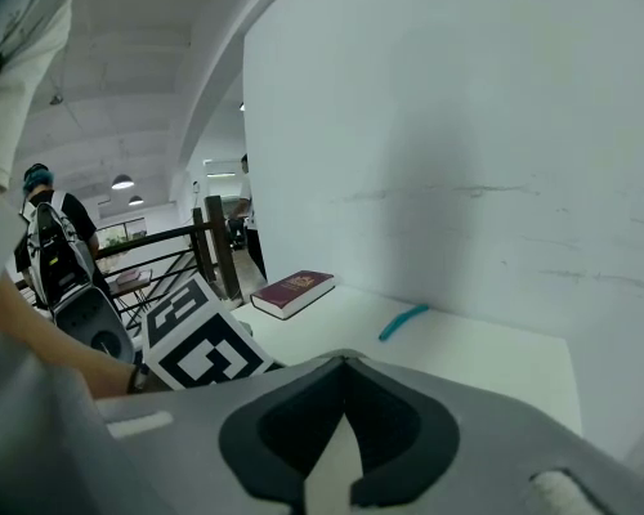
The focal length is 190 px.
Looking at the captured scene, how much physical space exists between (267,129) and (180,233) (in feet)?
4.283

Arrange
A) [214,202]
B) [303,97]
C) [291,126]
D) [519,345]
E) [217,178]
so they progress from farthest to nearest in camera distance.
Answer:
1. [217,178]
2. [214,202]
3. [291,126]
4. [303,97]
5. [519,345]

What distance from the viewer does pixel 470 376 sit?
0.218 metres

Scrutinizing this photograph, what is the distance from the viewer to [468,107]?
25.2 centimetres

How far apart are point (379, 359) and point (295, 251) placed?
54.9cm

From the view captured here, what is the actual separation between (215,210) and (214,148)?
272.1 centimetres

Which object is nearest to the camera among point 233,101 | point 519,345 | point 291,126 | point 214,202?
point 519,345

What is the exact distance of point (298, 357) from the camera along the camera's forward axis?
0.346 metres

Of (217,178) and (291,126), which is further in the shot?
(217,178)

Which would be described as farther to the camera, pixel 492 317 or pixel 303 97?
pixel 303 97

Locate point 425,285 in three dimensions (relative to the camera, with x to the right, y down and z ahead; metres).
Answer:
(0.241, 0.064, 0.412)

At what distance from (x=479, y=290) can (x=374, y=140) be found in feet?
1.354

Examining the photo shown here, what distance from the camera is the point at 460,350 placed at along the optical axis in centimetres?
27.1

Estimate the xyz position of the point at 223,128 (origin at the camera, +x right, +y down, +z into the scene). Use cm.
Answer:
(-198.2, -253.4, 332.2)

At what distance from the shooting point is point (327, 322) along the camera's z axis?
0.440m

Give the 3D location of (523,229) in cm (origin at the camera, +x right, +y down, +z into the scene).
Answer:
(35.3, -5.5, 23.9)

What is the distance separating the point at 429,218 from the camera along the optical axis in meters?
0.373

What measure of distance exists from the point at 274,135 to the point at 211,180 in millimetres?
3967

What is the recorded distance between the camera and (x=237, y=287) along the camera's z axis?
2.090 metres

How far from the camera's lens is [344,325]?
16.58 inches

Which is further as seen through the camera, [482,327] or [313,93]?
[313,93]

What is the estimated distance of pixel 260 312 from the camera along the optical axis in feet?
1.718

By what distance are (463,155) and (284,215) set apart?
634 mm
